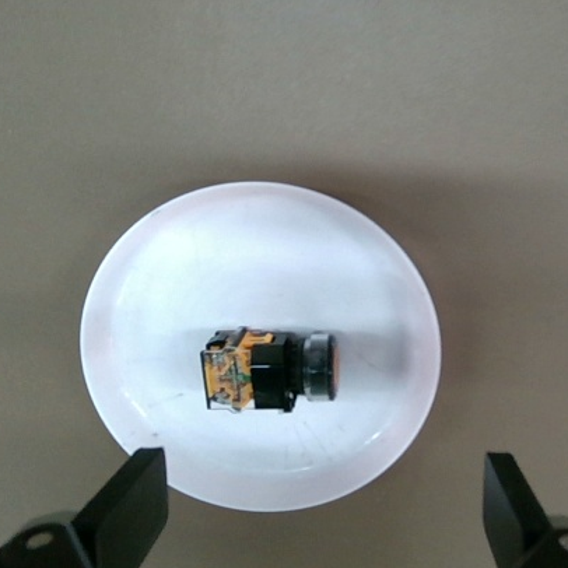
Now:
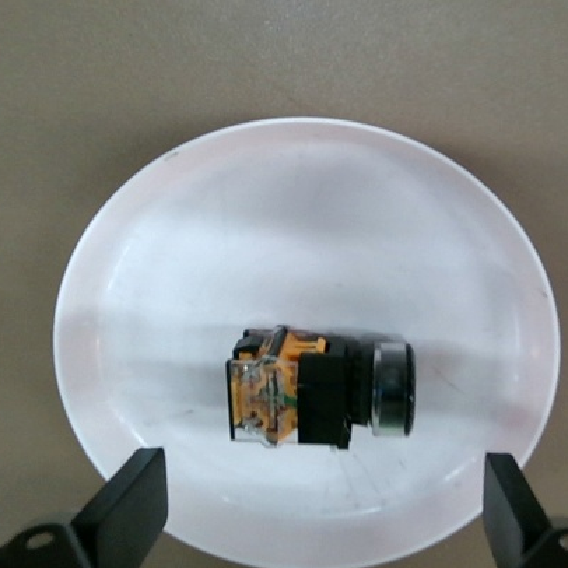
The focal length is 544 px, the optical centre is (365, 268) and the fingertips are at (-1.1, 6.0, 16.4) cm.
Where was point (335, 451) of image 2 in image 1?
[281, 413]
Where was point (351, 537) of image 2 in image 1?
[306, 484]
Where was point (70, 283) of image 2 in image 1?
[90, 305]
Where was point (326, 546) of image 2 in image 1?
[289, 492]
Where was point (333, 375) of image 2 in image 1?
[276, 358]
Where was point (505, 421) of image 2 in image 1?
[410, 389]
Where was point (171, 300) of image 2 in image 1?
[162, 312]
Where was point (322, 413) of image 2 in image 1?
[269, 385]
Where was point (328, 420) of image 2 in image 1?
[274, 390]
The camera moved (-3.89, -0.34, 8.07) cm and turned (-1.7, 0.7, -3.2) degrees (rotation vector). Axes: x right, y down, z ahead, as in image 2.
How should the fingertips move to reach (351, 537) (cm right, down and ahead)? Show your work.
In image 1: (306, 484)
Lens distortion: small
With the camera's turn undone = (306, 484) rotated by (1.7, -0.7, 3.2) degrees = (289, 462)
Shift in y = 462 - 537 = -75 px
Pixels from centre = 462 - 268 = 194 px
Depth = (focal length × move down - pixels from centre × move ahead) / shift = (544 × (-0.34) - 194 × 8.07) / (-75) = (-184.96 - 1565.58) / (-75) = -1750.54 / (-75) = 23.3 cm
Right of the camera ≈ -0.6 cm
Down from the camera ≈ 11.7 cm
Offset = (right, down, depth) - fingertips = (-0.6, 11.7, 23.3) - (-1.1, 6.0, 16.4) = (0.5, 5.7, 6.9) cm
Would the fingertips close on that exact spot? no
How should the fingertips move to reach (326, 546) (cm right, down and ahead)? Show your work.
In image 1: (289, 492)
Lens distortion: small
With the camera's turn undone = (289, 492) rotated by (1.7, -0.7, 3.2) degrees = (271, 469)
Shift in y = 469 - 546 = -77 px
Pixels from centre = 469 - 268 = 201 px
Depth = (focal length × move down - pixels from centre × move ahead) / shift = (544 × (-0.34) - 201 × 8.07) / (-77) = (-184.96 - 1622.07) / (-77) = -1807.03 / (-77) = 23.5 cm
Right of the camera = (x - centre x) × depth / focal length = (326 - 365) × 23.5 / 544 = -1.7 cm
Down from the camera = (y - centre y) × depth / focal length = (546 - 268) × 23.5 / 544 = 12.0 cm
Offset = (right, down, depth) - fingertips = (-1.7, 12.0, 23.5) - (-1.1, 6.0, 16.4) = (-0.6, 6.0, 7.1) cm
Would the fingertips close on that exact spot? no
